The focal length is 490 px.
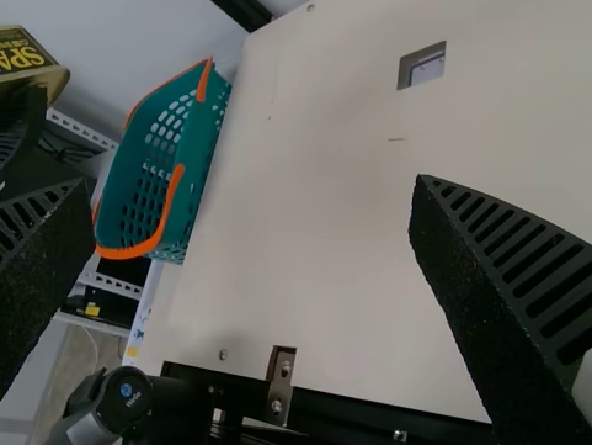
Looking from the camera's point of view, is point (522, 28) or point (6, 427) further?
point (6, 427)

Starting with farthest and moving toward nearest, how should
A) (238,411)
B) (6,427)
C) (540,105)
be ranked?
(6,427), (238,411), (540,105)

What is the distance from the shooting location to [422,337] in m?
0.452

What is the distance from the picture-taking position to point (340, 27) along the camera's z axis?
0.708 metres

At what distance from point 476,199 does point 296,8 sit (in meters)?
0.857

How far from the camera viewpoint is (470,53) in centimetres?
52.7

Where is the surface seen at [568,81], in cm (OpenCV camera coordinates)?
(24.9, -12.9, 44.1)

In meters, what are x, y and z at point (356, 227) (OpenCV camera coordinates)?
(0.068, 0.005, 0.552)

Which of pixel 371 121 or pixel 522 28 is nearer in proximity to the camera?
pixel 522 28

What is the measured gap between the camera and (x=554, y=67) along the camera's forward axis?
17.87 inches

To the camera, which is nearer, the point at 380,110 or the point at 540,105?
the point at 540,105

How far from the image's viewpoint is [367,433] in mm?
469

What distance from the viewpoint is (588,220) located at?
0.390 metres

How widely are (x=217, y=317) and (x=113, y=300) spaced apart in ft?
3.188

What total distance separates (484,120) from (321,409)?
1.104 feet

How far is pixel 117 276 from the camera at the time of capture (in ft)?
4.470

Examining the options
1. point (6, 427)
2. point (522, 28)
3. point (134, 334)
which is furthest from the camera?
point (6, 427)

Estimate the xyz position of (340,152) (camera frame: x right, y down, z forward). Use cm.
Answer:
(5.6, -9.0, 61.5)

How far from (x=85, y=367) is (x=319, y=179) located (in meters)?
2.337

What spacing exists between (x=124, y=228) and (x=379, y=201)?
594mm

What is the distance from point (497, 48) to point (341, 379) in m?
0.379

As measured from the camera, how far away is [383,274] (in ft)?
1.657

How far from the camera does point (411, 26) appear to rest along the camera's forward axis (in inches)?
23.87
